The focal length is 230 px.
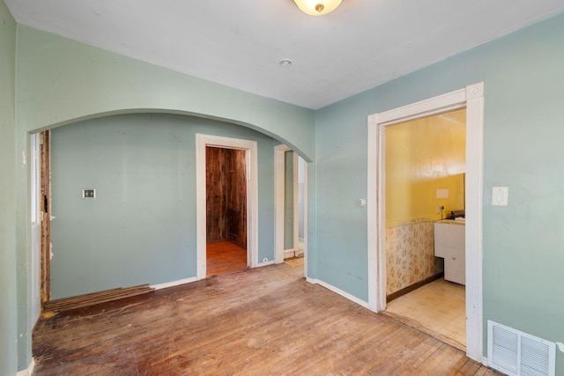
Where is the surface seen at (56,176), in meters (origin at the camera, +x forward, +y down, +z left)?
(2.50, -0.13, 2.49)

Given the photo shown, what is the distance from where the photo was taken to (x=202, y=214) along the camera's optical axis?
3.35 meters

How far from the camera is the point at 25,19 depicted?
1.53m

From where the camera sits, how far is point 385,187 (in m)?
2.67

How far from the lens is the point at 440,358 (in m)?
1.81

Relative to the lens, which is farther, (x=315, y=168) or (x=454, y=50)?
(x=315, y=168)

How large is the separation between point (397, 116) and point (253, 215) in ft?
8.57

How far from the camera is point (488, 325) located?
5.67ft

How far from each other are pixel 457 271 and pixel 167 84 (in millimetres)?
4242

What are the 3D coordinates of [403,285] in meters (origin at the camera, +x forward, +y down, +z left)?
(2.97, 1.28, -1.59)

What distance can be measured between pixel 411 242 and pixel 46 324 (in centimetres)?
419

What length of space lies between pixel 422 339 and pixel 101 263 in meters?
3.54

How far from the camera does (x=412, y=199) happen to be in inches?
121

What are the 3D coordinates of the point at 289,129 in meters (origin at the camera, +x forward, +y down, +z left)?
(2.94, -0.76, -0.10)

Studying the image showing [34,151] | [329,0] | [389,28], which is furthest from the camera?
[34,151]

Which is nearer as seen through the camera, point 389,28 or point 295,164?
point 389,28

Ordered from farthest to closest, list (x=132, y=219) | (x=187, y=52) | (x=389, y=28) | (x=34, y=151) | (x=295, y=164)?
(x=295, y=164) > (x=132, y=219) > (x=34, y=151) > (x=187, y=52) > (x=389, y=28)

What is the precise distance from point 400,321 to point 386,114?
2.13m

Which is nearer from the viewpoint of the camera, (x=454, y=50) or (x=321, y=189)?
(x=454, y=50)

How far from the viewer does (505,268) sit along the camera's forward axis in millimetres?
1664

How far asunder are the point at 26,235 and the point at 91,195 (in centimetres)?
121

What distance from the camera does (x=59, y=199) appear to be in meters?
2.52

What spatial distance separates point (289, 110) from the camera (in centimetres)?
295
